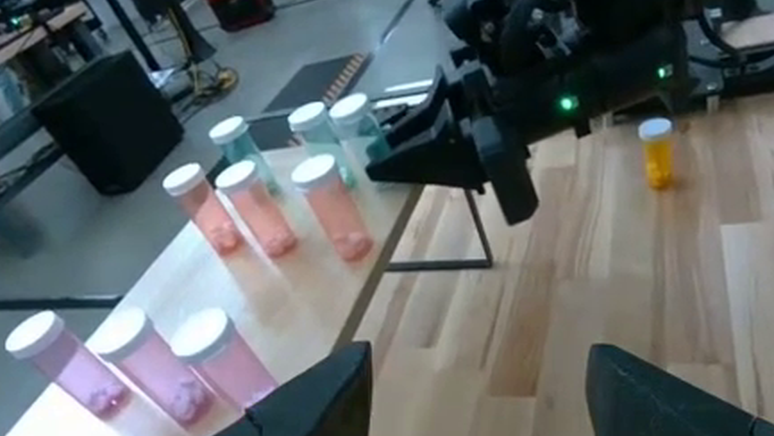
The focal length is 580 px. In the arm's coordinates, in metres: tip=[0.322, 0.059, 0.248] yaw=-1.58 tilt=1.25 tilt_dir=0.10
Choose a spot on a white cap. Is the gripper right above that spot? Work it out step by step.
White cap: pixel (38, 329)
Spot straight below the gripper: below the image
Gap right in the image ≈ -0.236 m
Gap up in the image ≈ 0.129 m
Image right, in the arm's axes = (cos(yaw), sin(yaw)) = (cos(-1.58), sin(-1.58)) = (-0.009, -1.000)
Image up, in the arm's axes = (-sin(yaw), cos(yaw)) = (1.000, -0.009)
Move = gap right × image right + gap up × image up = -0.236 × (-0.009, -1.000) + 0.129 × (1.000, -0.009) = (0.131, 0.235) m
Goal = tip + move = (0.322, 0.059) + (0.131, 0.235) = (0.453, 0.294) m
Length of the move = √(0.131² + 0.235²) = 0.269 m
Lined up (within 0.02 m)? 0.269 ≥ 0.02, so no
